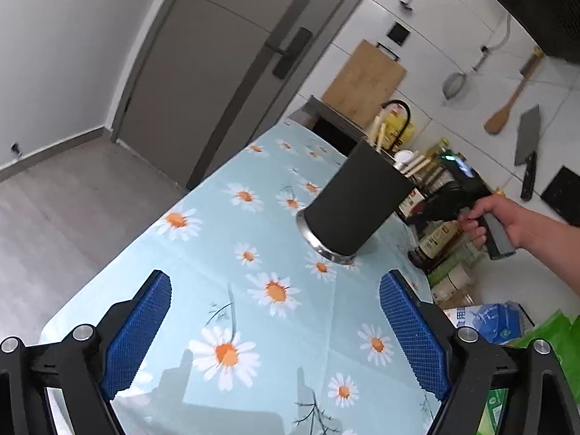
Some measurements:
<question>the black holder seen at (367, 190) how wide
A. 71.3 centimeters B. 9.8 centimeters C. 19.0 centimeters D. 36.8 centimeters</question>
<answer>B</answer>
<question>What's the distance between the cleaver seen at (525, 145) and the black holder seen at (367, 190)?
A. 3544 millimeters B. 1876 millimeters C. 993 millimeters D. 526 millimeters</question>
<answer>D</answer>
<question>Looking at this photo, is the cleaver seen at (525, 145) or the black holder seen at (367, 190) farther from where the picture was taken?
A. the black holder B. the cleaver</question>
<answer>B</answer>
